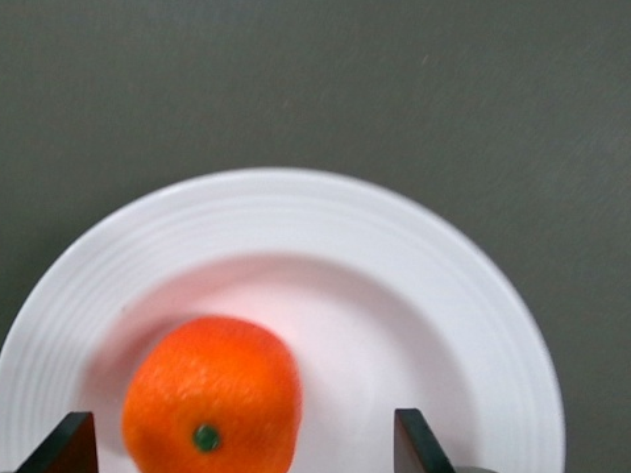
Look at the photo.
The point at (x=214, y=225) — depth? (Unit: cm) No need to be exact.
19
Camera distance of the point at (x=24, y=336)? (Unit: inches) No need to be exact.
7
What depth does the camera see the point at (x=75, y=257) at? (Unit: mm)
183
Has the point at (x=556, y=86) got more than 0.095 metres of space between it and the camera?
yes
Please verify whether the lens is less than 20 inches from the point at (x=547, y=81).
yes
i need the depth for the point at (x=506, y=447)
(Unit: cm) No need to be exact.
20
